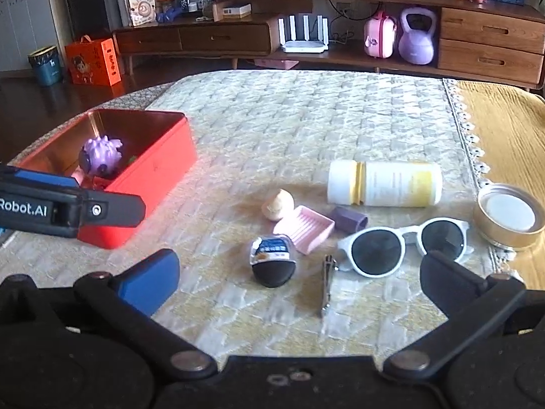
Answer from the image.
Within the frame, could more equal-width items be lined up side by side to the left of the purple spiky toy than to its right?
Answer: no
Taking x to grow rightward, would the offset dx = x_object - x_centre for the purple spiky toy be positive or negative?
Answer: negative
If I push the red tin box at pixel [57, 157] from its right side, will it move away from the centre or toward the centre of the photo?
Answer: away from the centre
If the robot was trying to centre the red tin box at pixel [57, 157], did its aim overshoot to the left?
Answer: no
